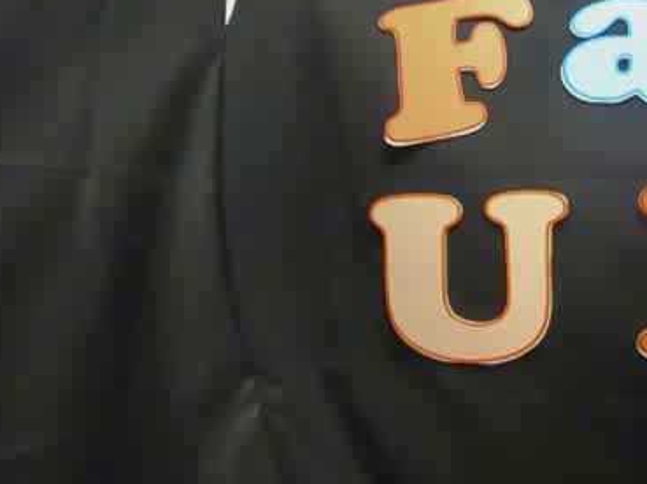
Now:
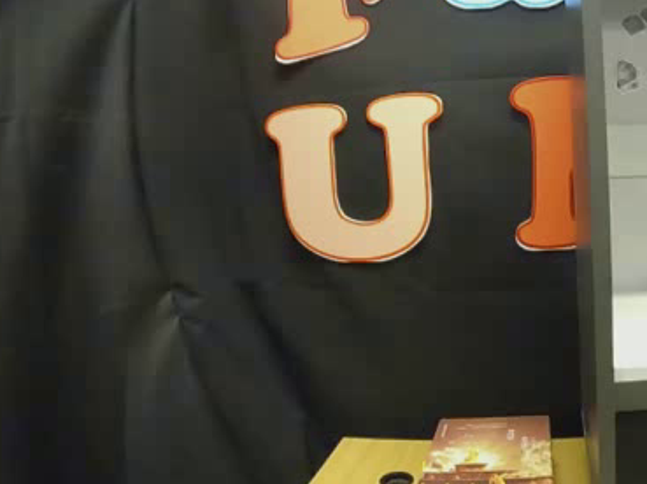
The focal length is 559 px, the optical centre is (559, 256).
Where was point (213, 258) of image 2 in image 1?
[301, 345]
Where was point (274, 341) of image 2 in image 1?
[362, 435]
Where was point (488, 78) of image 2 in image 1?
[613, 177]
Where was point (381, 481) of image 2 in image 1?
out of view
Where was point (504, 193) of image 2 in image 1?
[627, 299]
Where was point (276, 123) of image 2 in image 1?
[381, 210]
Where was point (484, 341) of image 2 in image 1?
[598, 446]
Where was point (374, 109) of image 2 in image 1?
[493, 204]
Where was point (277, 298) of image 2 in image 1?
[367, 392]
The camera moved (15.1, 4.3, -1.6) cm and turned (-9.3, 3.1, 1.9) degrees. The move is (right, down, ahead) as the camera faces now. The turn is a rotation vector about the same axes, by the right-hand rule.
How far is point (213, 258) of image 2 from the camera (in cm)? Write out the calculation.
Match in image 1: (301, 345)
Lens distortion: too large to triangulate
Depth by eye ≈ 89.6 cm
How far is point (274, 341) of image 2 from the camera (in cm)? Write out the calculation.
Match in image 1: (362, 435)
Lens distortion: too large to triangulate
Depth by eye ≈ 96.5 cm
